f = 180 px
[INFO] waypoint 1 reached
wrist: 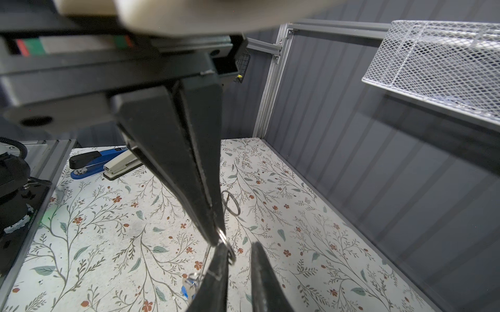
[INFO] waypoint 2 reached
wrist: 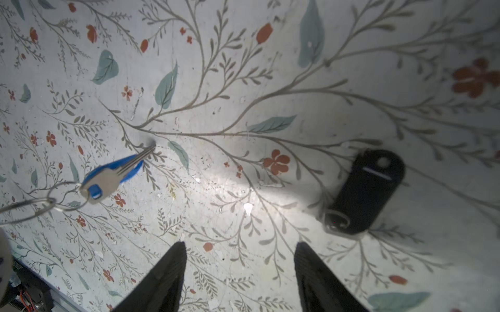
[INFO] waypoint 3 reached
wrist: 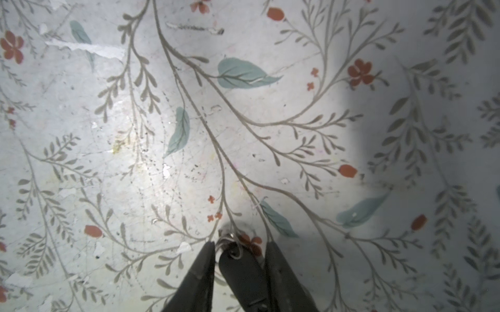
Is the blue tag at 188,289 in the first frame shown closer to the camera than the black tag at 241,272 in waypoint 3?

No

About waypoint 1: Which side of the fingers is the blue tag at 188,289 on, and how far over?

3.5 inches to the left

